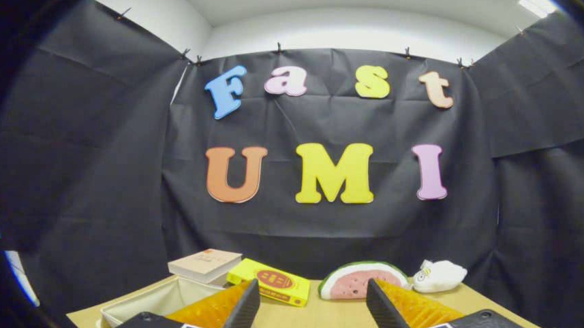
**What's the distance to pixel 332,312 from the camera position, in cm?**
about 48.8cm

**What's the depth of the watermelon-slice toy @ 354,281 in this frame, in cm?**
about 56.9cm

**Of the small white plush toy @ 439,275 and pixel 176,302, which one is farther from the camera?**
the small white plush toy @ 439,275

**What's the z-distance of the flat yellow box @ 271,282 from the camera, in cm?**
about 59.8cm

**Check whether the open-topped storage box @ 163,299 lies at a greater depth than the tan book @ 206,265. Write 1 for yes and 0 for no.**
0

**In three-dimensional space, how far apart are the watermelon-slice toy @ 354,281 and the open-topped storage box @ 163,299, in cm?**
about 55.3cm

